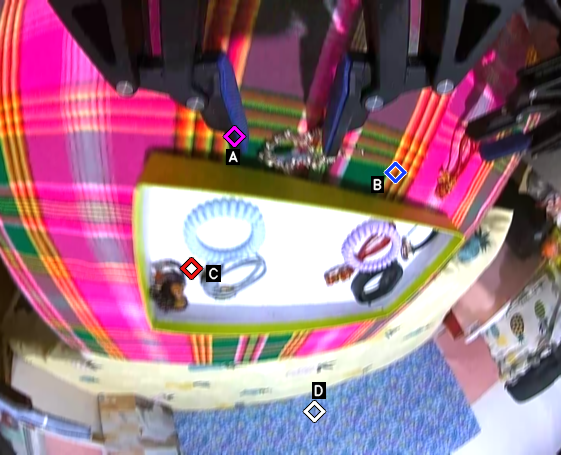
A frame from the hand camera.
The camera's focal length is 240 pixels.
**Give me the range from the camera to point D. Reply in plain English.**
Close to 42.2 inches.

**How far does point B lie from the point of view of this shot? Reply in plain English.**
It's roughly 6.4 inches from the lens.

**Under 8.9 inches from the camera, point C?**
yes

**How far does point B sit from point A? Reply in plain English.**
It's about 4.8 inches.

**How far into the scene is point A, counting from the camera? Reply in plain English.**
Roughly 3.8 inches.

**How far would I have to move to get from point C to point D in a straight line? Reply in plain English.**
About 54.2 inches apart.

